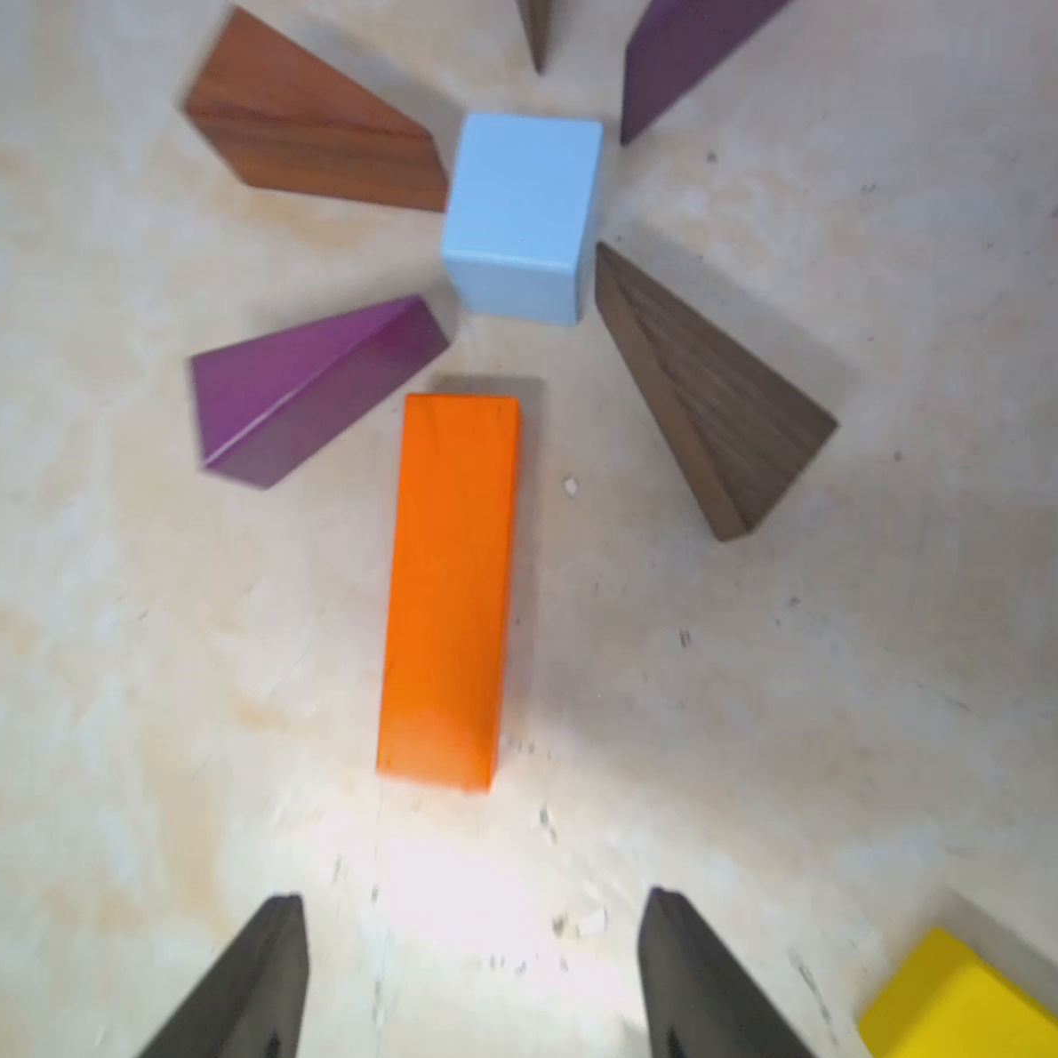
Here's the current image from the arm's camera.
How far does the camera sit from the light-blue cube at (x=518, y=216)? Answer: 0.123 m, roughly.
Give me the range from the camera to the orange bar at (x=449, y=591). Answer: Roughly 0.136 m from the viewpoint.
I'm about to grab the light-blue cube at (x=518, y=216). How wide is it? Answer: Probably around 0.031 m.
